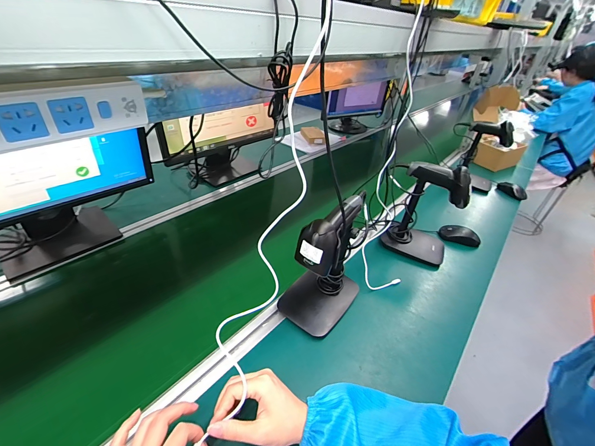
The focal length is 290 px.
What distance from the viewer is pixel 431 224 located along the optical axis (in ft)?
3.259

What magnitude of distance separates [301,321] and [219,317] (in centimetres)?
61.1

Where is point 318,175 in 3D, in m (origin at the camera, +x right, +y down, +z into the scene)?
(0.129, -0.289, 1.727)

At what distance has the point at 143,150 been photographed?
2.367 ft

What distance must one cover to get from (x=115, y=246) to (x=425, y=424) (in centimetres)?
84.2

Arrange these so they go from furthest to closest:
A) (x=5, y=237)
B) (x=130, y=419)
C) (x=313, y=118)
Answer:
(x=313, y=118) > (x=5, y=237) > (x=130, y=419)

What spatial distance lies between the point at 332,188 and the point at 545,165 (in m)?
1.389

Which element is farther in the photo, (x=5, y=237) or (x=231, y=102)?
(x=5, y=237)

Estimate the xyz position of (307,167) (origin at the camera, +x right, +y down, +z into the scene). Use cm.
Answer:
(6.1, -33.3, 171.1)

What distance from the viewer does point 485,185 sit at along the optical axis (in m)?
1.161

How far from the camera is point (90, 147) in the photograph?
626mm

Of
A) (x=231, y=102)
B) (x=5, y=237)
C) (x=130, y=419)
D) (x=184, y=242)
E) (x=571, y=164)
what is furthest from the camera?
(x=571, y=164)

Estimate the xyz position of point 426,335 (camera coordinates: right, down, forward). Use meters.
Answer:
(0.259, 0.227, 0.576)

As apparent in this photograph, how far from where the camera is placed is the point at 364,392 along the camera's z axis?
0.436 m

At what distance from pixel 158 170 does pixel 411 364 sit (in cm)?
99.0

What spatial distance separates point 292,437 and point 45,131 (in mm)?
451

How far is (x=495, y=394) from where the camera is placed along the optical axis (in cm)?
143.6

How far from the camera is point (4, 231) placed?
700mm

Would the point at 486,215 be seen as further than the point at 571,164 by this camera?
No

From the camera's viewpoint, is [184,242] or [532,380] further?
[532,380]

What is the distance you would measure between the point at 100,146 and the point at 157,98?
1.147 ft

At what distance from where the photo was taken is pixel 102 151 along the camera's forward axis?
64.9 cm

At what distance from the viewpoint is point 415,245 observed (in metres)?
0.784
